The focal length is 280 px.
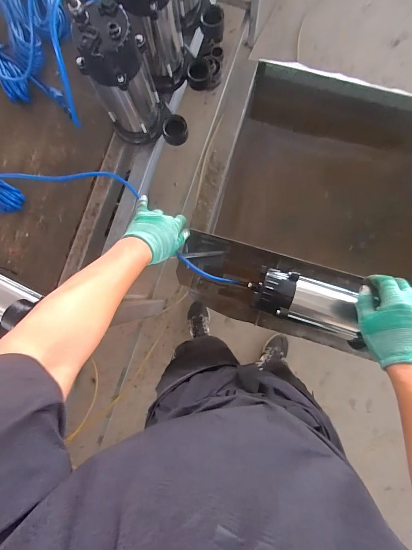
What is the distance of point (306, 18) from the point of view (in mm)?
1416

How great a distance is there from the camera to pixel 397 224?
0.743m

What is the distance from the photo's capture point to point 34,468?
0.679ft

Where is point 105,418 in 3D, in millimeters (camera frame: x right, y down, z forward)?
(-448, 637, 1226)

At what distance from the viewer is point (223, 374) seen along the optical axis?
486 mm

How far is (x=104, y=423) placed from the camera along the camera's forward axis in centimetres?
121.8

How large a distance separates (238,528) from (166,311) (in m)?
1.224

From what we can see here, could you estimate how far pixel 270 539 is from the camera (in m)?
0.177

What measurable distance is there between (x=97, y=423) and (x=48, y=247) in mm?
932

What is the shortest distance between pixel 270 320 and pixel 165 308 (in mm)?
866

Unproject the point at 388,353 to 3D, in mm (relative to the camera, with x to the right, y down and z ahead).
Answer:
(255, 110, 386)

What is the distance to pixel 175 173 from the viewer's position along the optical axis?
4.687ft

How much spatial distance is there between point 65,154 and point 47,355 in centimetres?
54.0

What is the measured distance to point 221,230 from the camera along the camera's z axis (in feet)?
2.836

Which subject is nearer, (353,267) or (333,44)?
(353,267)

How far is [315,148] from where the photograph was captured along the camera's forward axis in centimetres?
76.5

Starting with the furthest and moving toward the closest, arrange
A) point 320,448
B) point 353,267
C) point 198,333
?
point 198,333
point 353,267
point 320,448

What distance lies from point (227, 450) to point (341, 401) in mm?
1327

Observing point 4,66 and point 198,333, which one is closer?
point 4,66

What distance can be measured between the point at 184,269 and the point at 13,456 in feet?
1.447

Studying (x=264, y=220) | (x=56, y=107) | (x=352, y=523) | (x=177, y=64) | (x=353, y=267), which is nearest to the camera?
(x=352, y=523)

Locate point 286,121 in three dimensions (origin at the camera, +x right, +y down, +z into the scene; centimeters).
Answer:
(22.3, -42.4, 76.3)
